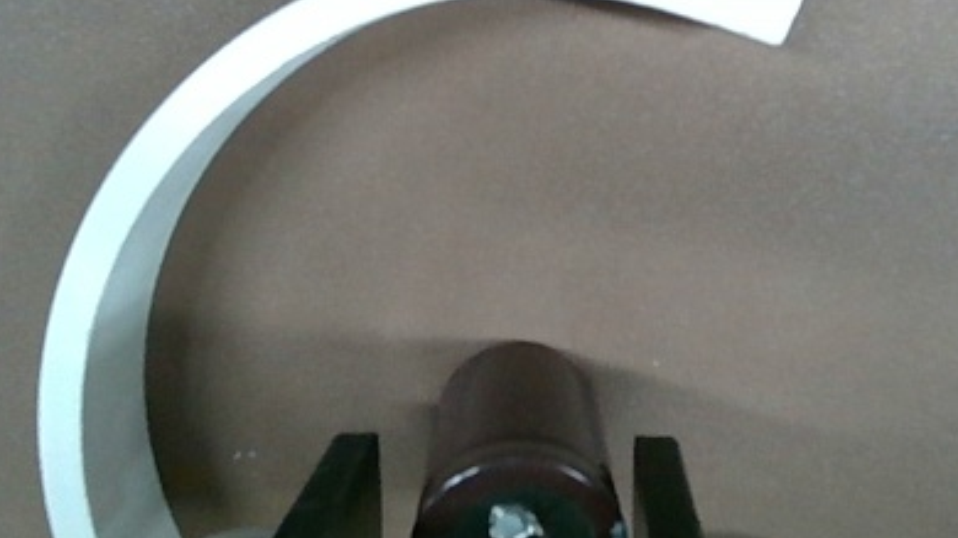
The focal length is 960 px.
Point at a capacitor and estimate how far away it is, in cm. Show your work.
Position in the image: (519, 531)
Edge pixels: (416, 522), (609, 477)
Span in pixels = sqrt((609 - 416)**2 + (522 - 477)**2) = 198 px
Physical span ~ 2.7 cm
Distance = focal length * physical span / span in pixels = 960 * 2.7 / 198 = 13.1 cm
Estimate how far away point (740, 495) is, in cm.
17.8
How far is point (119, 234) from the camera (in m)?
0.141
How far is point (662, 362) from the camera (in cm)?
17.3
